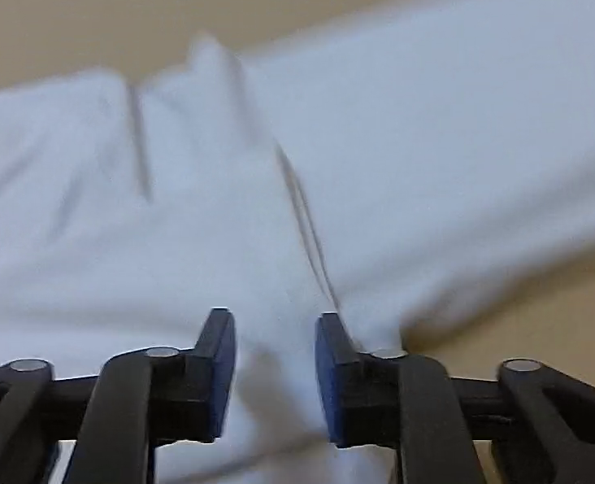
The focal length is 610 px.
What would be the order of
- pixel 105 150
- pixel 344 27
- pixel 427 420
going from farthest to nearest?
pixel 344 27 → pixel 105 150 → pixel 427 420

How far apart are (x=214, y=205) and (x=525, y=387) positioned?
129 millimetres

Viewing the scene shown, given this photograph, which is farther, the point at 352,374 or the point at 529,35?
the point at 529,35

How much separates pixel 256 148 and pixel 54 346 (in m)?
0.10

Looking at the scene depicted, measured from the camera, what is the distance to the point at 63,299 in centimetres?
19.8

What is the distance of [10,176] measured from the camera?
0.28 meters

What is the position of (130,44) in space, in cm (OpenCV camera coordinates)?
(-9.9, -11.6, 33.9)

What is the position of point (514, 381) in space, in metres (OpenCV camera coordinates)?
(0.034, 0.023, 0.091)

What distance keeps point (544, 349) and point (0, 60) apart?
40.2 cm

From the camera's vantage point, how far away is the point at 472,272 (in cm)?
16.9

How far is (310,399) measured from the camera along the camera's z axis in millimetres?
154

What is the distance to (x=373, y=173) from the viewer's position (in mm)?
189

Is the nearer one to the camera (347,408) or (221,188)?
(347,408)

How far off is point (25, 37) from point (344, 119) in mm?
306

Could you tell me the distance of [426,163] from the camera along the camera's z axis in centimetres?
18.6

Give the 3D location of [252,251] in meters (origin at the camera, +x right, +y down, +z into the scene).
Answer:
(-0.013, 0.003, 0.182)

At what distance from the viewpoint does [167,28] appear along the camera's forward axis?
334mm

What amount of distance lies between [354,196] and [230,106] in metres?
0.07

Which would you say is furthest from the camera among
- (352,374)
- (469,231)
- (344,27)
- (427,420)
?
(344,27)

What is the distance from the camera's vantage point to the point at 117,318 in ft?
0.61

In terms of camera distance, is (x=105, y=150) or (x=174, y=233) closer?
(x=174, y=233)

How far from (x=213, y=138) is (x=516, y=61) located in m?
0.12

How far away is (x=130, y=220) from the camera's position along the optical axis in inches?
8.08
